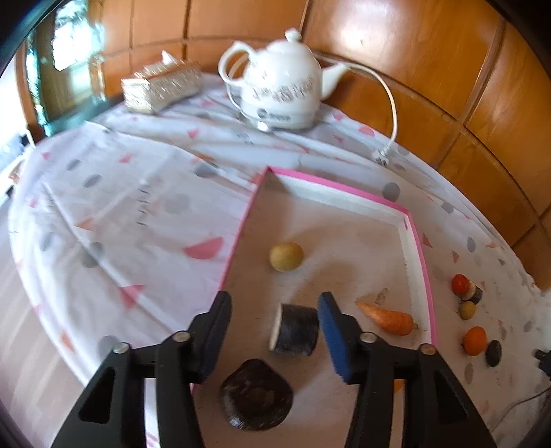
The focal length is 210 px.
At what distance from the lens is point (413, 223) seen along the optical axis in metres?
0.21

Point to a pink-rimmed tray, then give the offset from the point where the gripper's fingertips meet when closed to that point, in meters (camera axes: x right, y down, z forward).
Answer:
[415, 242], offset (0.161, -0.033, 0.071)

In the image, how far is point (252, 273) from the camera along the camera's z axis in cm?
17.8

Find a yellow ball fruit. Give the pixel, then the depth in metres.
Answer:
[286,257], 0.170 metres

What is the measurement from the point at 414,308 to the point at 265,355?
155mm

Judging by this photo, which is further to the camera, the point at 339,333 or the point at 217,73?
the point at 217,73

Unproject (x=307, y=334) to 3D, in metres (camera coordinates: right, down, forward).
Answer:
(0.021, 0.058, 0.122)

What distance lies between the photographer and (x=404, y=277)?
201mm

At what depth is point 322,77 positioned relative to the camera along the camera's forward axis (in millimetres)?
282

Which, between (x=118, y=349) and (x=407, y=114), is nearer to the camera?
(x=118, y=349)

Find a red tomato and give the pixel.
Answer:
(460, 284)

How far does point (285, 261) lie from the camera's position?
0.558ft

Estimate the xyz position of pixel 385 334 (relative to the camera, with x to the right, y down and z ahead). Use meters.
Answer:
(0.102, 0.086, 0.161)

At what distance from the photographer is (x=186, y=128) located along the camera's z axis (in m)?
0.31

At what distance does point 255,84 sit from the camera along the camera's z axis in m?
0.28

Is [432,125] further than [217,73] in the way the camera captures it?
No

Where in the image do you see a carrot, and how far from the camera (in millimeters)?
(387,317), 158 millimeters

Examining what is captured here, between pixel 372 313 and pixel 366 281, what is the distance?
36 mm

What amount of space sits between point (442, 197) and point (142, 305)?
0.51 meters

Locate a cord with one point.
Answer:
[391,103]

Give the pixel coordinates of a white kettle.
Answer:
[282, 82]

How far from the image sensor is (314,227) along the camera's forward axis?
0.22 m
